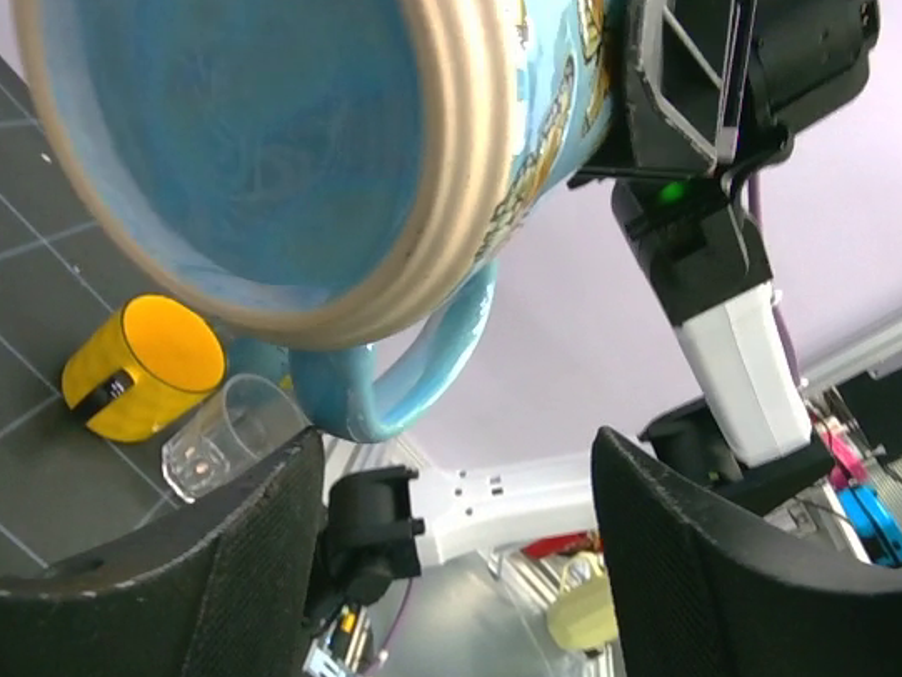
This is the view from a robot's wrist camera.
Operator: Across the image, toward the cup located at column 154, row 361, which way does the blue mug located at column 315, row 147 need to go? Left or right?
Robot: left
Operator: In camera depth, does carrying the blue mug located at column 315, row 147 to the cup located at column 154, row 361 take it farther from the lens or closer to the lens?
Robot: farther
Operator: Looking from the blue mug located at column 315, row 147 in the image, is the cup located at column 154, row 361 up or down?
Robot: down
